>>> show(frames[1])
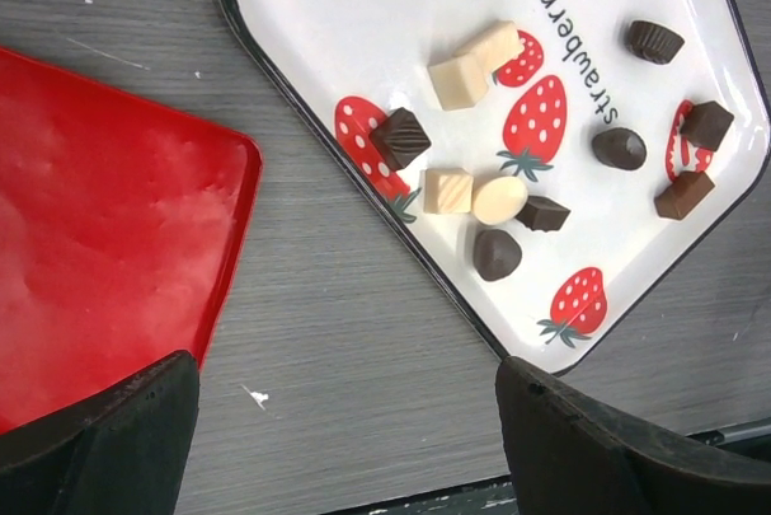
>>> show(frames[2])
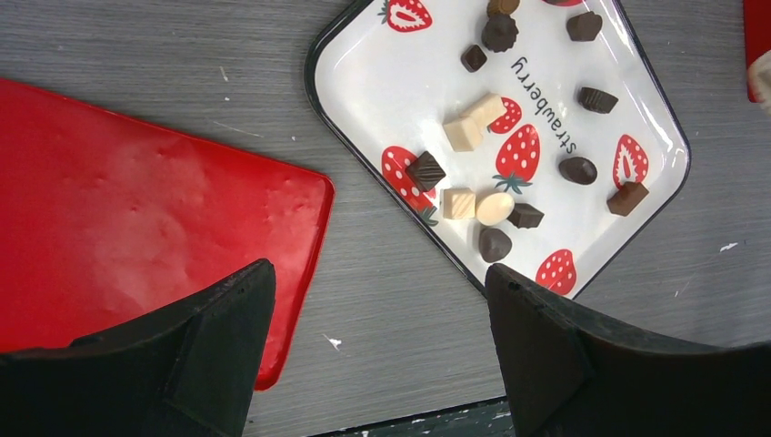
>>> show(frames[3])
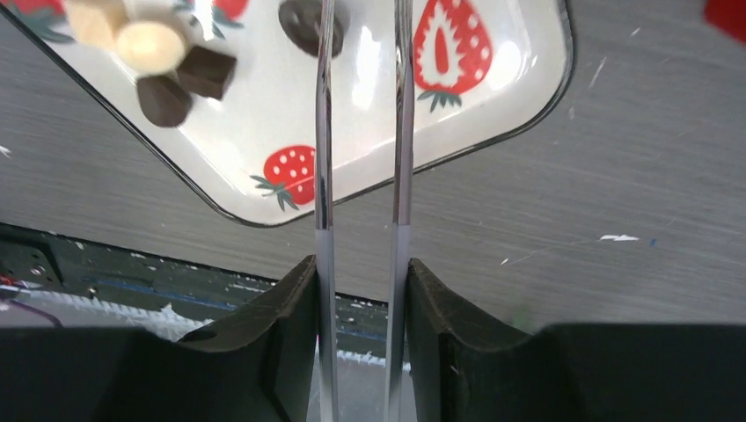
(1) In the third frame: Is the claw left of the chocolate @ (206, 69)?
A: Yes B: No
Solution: B
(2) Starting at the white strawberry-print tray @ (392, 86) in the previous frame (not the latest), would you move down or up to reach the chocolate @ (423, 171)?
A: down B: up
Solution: A
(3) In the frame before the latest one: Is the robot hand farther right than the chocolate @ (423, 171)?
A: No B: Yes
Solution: A
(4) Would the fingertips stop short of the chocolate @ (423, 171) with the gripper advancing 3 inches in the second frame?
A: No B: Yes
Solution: B
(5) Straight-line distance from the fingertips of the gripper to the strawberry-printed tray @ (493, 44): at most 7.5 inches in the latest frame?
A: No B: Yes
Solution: B
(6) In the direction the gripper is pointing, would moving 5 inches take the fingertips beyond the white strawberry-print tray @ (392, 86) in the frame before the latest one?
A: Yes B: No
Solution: B
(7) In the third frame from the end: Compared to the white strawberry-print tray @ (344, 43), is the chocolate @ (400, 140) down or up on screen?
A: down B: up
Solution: A
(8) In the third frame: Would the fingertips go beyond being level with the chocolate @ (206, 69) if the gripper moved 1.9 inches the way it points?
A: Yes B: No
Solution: B
